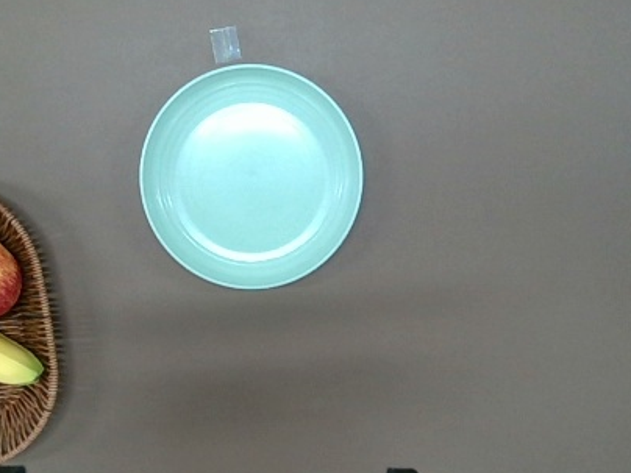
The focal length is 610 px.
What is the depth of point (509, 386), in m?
0.577
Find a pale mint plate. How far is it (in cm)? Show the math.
Position in the image: (250, 175)
Opposite edges: (250, 64), (250, 288)
Span in pixels = 288 - 64 = 224 px
True span ~ 19.7 cm
Depth = focal length * true span / span in pixels = 610 * 19.7 / 224 = 53.6 cm
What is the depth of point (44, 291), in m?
0.548
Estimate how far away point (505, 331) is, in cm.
57.0
